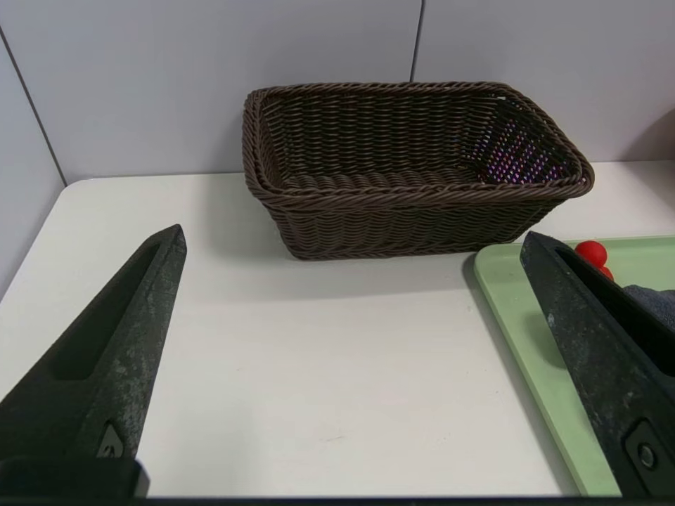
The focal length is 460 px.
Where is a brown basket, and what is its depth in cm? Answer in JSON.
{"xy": [401, 211], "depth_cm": 37.1}
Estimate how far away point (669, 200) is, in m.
0.524
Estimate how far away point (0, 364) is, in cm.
34.8
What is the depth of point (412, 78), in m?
0.490
